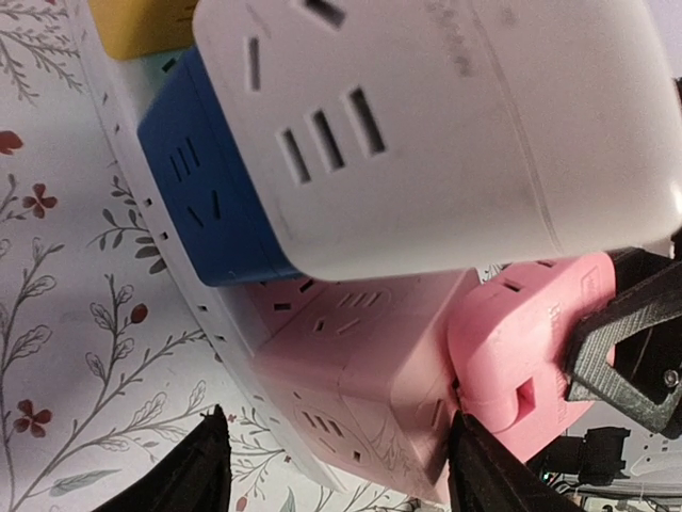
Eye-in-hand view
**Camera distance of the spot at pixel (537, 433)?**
3.6 in

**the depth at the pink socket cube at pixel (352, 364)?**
3.5 in

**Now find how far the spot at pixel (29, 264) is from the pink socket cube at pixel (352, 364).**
4.4 in

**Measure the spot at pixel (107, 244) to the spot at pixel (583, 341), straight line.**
6.1 in

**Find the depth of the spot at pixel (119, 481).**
3.9 in

